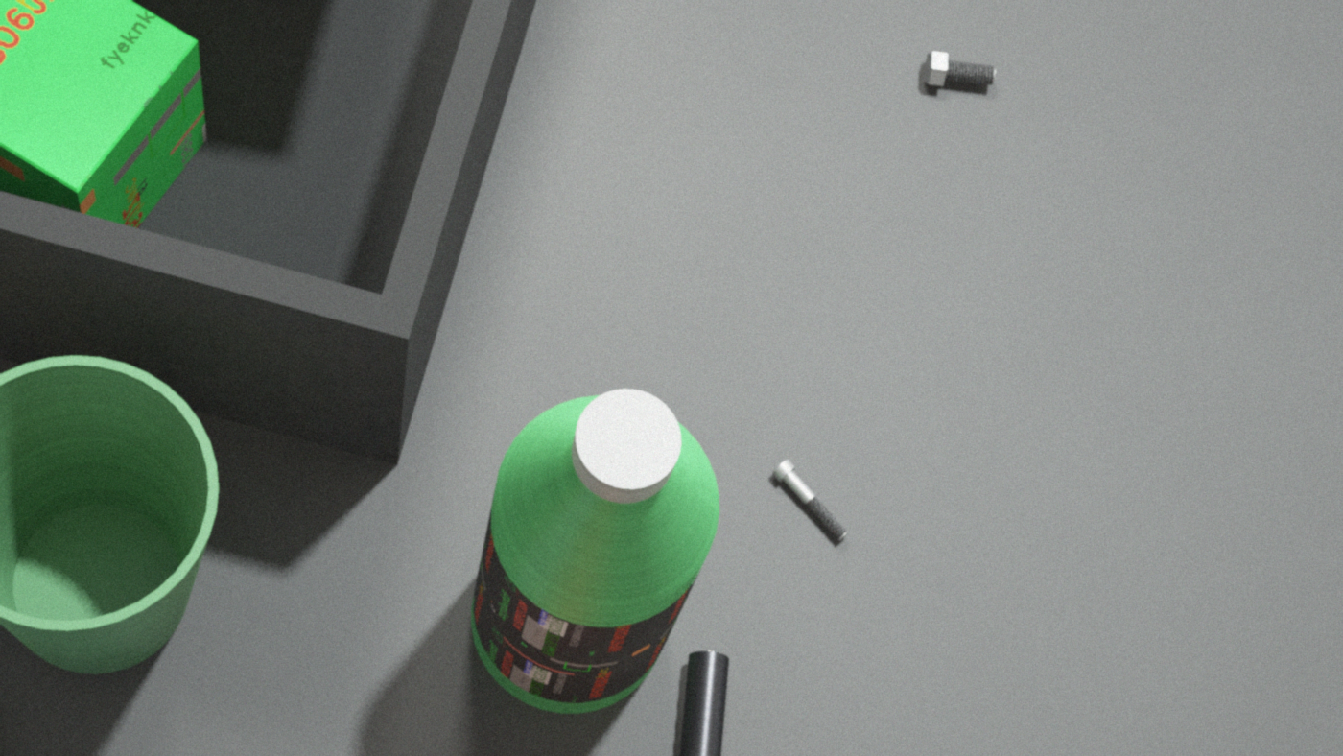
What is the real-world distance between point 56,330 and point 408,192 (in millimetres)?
146

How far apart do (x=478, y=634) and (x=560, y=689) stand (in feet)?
0.128

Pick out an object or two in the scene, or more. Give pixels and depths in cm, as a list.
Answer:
- bottle [591,550]: 74.7 cm

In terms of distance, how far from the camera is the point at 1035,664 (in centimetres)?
90.9

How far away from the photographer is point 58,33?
2.827ft

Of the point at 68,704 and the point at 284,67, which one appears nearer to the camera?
the point at 68,704

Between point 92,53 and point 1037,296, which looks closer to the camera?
point 92,53

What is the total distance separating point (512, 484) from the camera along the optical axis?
76.3 cm

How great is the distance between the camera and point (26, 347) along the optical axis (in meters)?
0.884

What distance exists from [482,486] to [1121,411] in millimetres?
241

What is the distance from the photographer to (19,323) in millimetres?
864

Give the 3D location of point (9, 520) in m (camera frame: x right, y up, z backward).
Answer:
(-0.221, -0.048, -0.852)

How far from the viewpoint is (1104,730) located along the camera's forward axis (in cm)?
90.4

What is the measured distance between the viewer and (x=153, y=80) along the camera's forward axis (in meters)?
0.860

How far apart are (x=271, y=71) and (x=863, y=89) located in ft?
0.742

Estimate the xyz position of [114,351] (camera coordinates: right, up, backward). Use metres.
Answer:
(-0.190, 0.009, -0.867)

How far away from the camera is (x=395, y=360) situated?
0.813 metres

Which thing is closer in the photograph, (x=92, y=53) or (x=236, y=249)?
(x=92, y=53)
